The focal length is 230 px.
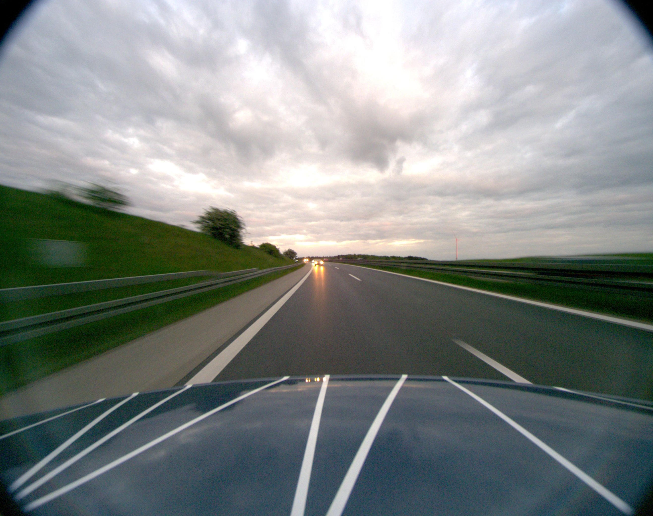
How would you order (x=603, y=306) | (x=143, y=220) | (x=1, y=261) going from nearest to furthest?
(x=603, y=306), (x=1, y=261), (x=143, y=220)

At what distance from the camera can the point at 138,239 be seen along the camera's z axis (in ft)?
49.0

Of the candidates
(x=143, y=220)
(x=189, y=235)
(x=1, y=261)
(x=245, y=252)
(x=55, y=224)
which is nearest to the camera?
(x=1, y=261)

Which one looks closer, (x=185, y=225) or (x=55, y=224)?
(x=55, y=224)

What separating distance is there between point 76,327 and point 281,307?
4886 millimetres

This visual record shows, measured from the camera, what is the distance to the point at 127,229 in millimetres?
16165

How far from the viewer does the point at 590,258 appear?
22449mm

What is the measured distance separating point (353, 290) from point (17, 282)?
11.2 meters

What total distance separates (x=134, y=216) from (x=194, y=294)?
19.5 metres

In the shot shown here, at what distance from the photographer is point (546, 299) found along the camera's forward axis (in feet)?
25.6

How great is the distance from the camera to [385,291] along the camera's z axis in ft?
35.5

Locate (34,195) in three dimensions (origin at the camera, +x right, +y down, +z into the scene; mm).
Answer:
(-17137, -3807, 13387)

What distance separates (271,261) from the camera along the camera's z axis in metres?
36.8

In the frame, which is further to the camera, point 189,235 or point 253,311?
point 189,235

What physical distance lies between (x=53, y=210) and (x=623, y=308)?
23.9 meters

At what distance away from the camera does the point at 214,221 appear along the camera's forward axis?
31.5 m

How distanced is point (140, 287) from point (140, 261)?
345 inches

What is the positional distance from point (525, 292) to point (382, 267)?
20584mm

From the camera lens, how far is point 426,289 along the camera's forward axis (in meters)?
11.0

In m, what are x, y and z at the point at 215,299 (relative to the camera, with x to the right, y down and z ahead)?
(-4.58, 1.57, 9.36)

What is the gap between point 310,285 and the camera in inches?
550

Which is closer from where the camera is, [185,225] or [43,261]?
[43,261]

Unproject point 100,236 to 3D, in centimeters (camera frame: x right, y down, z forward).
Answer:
(-1221, -132, 1235)
